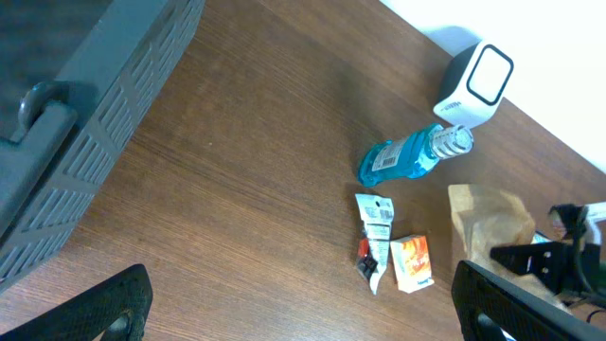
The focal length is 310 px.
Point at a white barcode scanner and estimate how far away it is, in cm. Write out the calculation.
Position in the image: (480, 67)
Edges: (445, 72), (502, 97)
Size in the image = sqrt((502 - 445)**2 + (97 - 72)**2) = 62 px
Physical size ~ 10.4 cm
Depth = focal length * physical size / size in the image = 310 * 10.4 / 62 = 52.0 cm
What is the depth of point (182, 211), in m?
0.37
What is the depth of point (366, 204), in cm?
44.4
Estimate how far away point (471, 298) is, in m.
0.09
